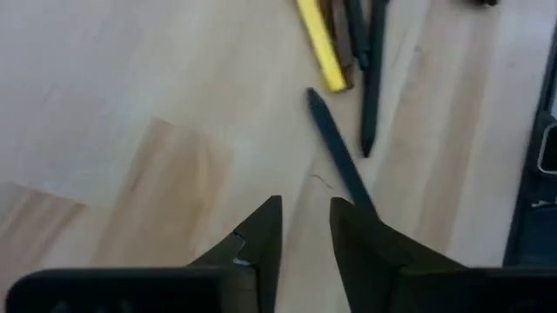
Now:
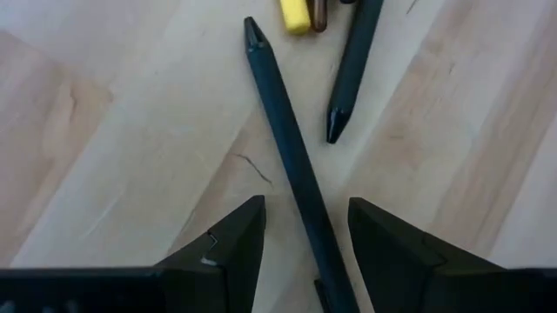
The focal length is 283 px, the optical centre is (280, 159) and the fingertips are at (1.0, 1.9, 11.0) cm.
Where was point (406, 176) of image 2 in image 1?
[407, 169]
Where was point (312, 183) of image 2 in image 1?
[358, 184]
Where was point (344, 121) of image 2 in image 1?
[372, 142]
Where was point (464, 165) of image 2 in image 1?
[435, 156]
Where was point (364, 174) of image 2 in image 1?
[384, 172]
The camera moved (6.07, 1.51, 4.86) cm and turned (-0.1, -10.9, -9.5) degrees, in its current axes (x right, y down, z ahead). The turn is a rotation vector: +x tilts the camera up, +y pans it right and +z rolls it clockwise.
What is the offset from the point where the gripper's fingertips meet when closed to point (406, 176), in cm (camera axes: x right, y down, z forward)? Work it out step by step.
Same point in image 1: (407, 169)
Lens distortion: small
Without the rotation = (407, 169) rotated by (0.1, 10.9, 9.5) degrees = (474, 198)
Parallax in x = 474 - 406 = 68 px
Pixels from centre = 474 - 280 = 194 px
Depth = (focal length × move right - pixels from centre × move ahead) / parallax = (283 × 6.07 - 194 × 4.86) / 68 = (1717.81 - 942.84) / 68 = 774.97 / 68 = 11.4 cm
Right of the camera = (x - centre x) × depth / focal length = (406 - 280) × 11.4 / 283 = 5.1 cm
Down from the camera = (y - centre y) × depth / focal length = (176 - 159) × 11.4 / 283 = 0.7 cm
Offset = (right, down, depth) - fingertips = (5.1, 0.7, 11.4) - (1.0, 1.9, 11.0) = (4.1, -1.2, 0.4) cm
Is that point where the fingertips would close? maybe
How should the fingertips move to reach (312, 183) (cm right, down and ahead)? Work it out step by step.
Same point in image 1: (358, 184)
Lens distortion: small
Without the rotation = (358, 184) rotated by (0.1, 10.9, 9.5) degrees = (414, 203)
Parallax in x = 414 - 312 = 102 px
Pixels from centre = 414 - 280 = 134 px
Depth = (focal length × move right - pixels from centre × move ahead) / parallax = (283 × 6.07 - 134 × 4.86) / 102 = (1717.81 - 651.24) / 102 = 1066.57 / 102 = 10.5 cm
Right of the camera = (x - centre x) × depth / focal length = (312 - 280) × 10.5 / 283 = 1.2 cm
Down from the camera = (y - centre y) × depth / focal length = (183 - 159) × 10.5 / 283 = 0.9 cm
Offset = (right, down, depth) - fingertips = (1.2, 0.9, 10.5) - (1.0, 1.9, 11.0) = (0.2, -1.0, -0.5) cm
Is that point where the fingertips would close? maybe
